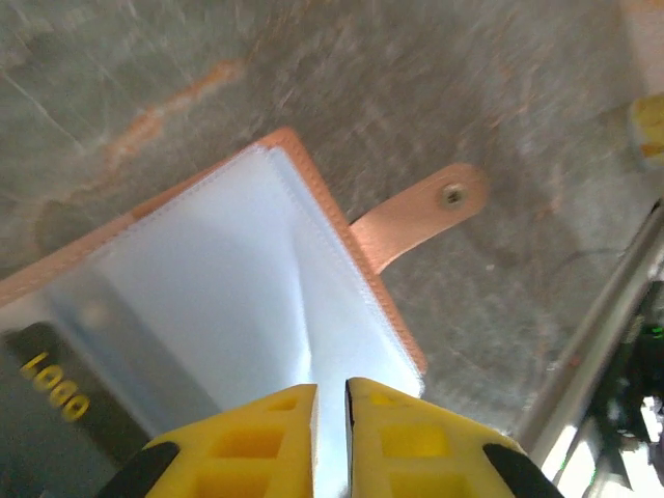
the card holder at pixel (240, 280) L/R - left
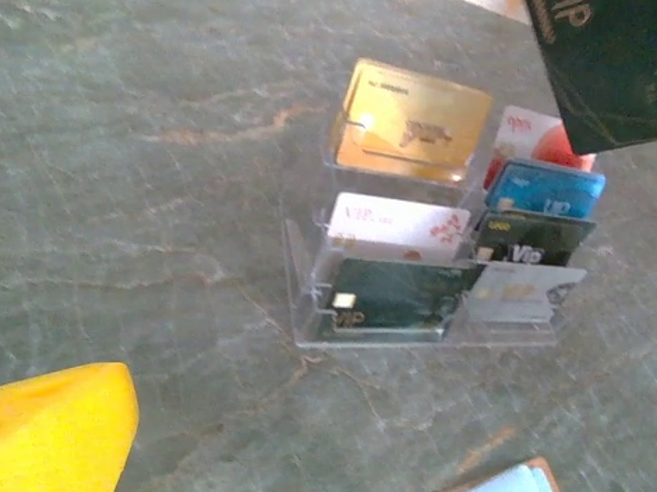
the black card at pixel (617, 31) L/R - right
